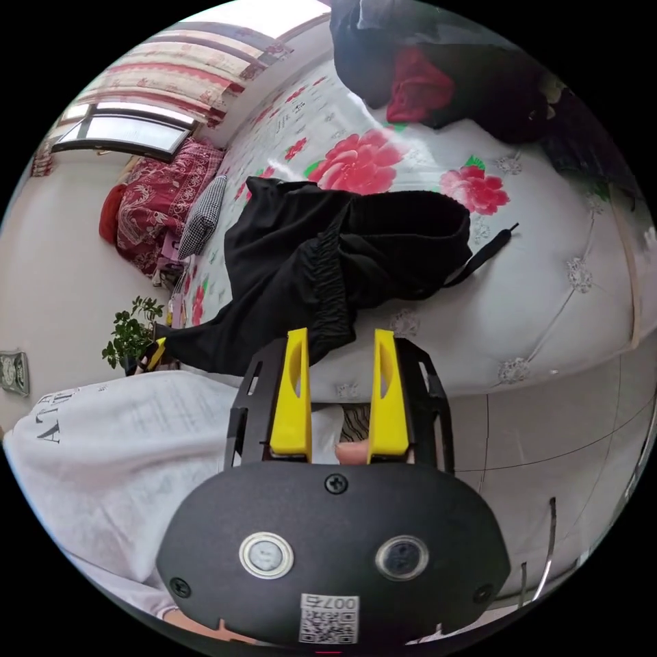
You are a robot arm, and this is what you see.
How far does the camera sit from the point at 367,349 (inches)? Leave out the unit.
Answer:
9.1
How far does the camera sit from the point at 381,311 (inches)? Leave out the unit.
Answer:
8.6
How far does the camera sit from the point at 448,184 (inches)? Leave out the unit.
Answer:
6.6
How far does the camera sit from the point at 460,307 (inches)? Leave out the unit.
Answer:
6.5
